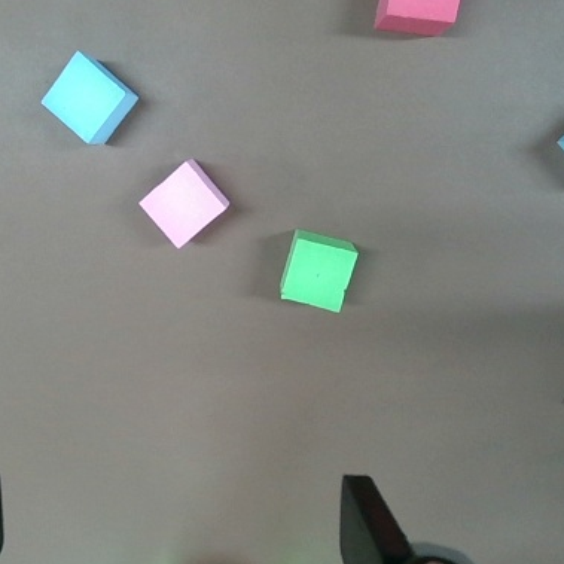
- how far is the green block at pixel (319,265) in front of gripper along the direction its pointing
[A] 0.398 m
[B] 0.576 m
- [A] 0.398 m
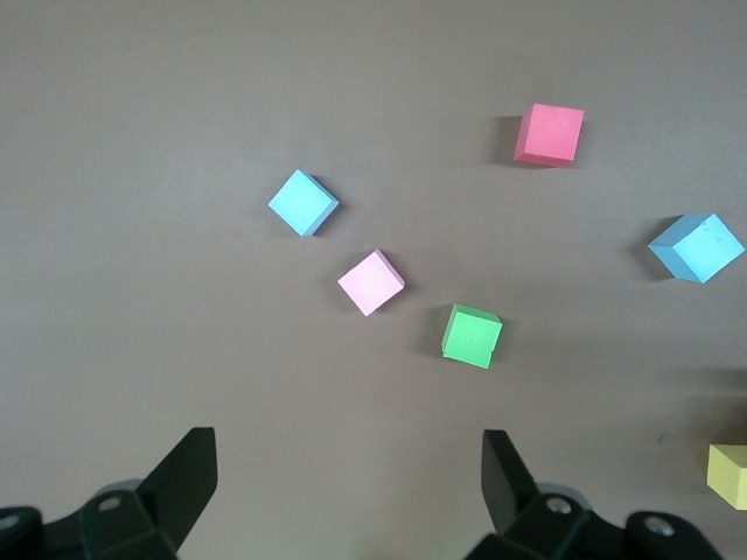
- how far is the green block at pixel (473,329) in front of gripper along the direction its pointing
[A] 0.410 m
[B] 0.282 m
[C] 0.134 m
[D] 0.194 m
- [A] 0.410 m
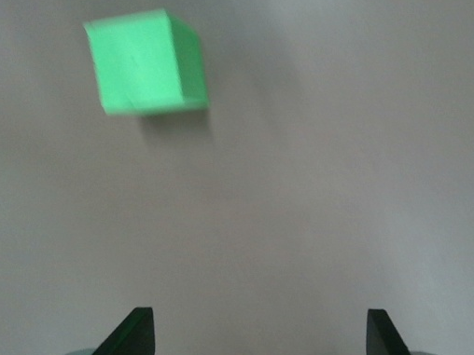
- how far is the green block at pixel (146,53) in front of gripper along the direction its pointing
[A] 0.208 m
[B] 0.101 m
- [B] 0.101 m
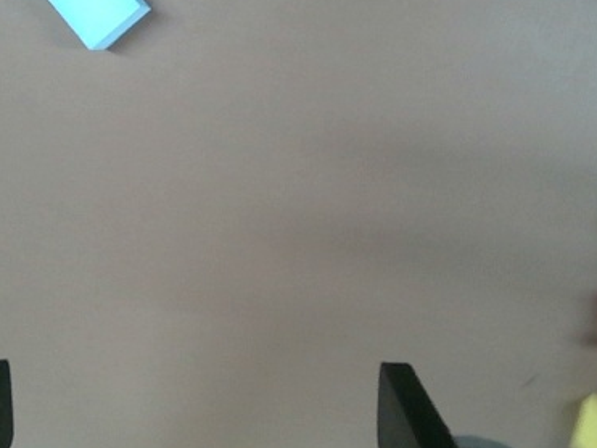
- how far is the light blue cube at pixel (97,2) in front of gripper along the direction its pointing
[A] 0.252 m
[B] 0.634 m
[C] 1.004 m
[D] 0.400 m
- [D] 0.400 m
